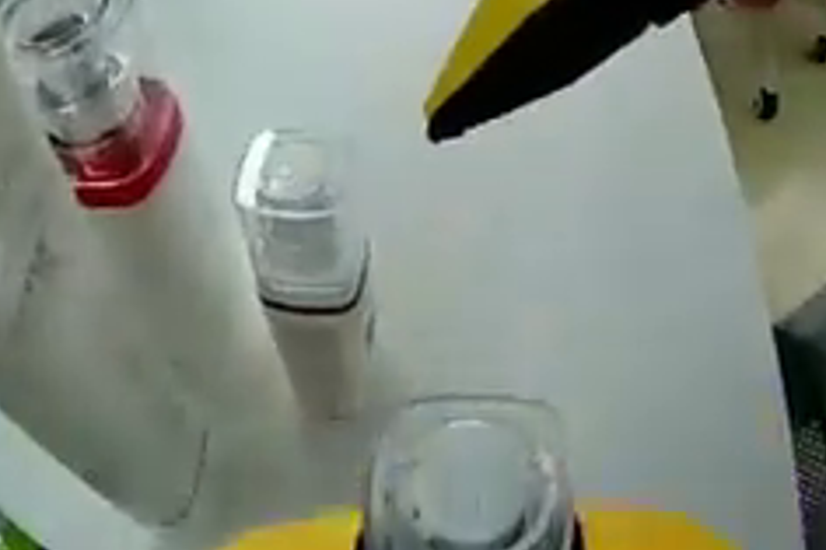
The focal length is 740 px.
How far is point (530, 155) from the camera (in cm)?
35.3
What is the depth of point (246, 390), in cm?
26.6
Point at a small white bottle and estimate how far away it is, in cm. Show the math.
Position in the image: (309, 243)
Opposite edges: (257, 287), (369, 258)
Apparent size = sqrt((369 - 257)^2 + (287 - 258)^2) = 116 px
Physical size: about 3.1 cm
Depth = focal length * physical size / apparent size = 740 * 3.1 / 116 = 19.8 cm
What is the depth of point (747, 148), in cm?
147.0
